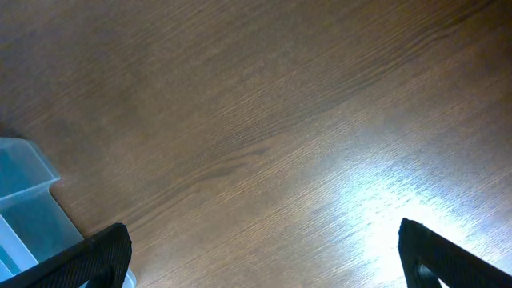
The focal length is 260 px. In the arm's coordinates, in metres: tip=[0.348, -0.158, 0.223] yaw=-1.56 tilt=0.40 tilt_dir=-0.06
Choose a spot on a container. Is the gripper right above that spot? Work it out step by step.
Container: pixel (40, 233)
Spot straight below the gripper: (249, 165)
Gap right in the image ≈ -0.226 m
Gap up in the image ≈ -0.070 m
Image right, in the arm's axes = (cos(yaw), sin(yaw)) = (cos(-1.56), sin(-1.56)) = (0.011, -1.000)
Image up, in the arm's axes = (-sin(yaw), cos(yaw)) = (1.000, 0.011)
Move = gap right * image right + gap up * image up = -0.226 * (0.011, -1.000) + (-0.070) * (1.000, 0.011) = (-0.072, 0.225) m
Goal = tip + move = (0.348, -0.158) + (-0.072, 0.225) = (0.276, 0.067) m
Distance to move = sqrt((-0.072)^2 + 0.225^2) = 0.236 m
Lined up (within 0.02 m)? 0.236 >= 0.02, so no
